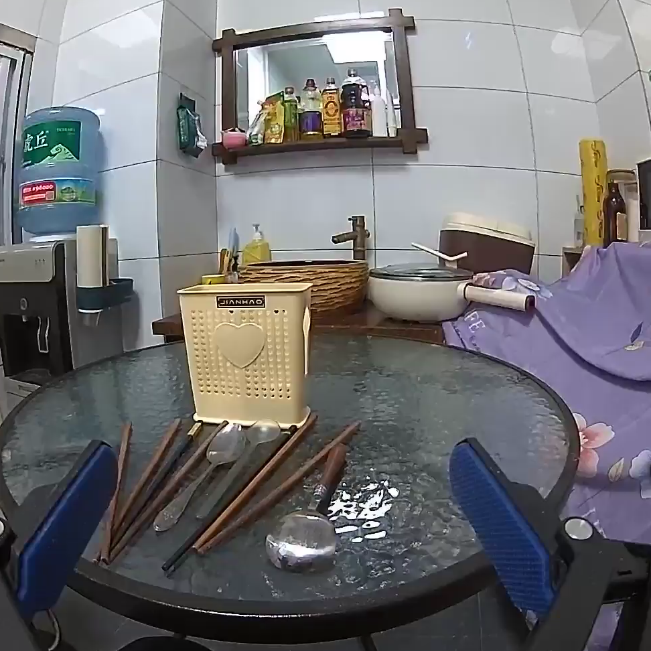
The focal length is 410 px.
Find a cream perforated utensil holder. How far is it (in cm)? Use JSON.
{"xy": [246, 335], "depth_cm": 43.9}
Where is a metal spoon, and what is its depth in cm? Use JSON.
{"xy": [264, 432], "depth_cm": 42.2}
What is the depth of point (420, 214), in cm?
133.5
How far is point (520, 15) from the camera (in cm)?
104.1
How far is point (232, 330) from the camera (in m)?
0.44
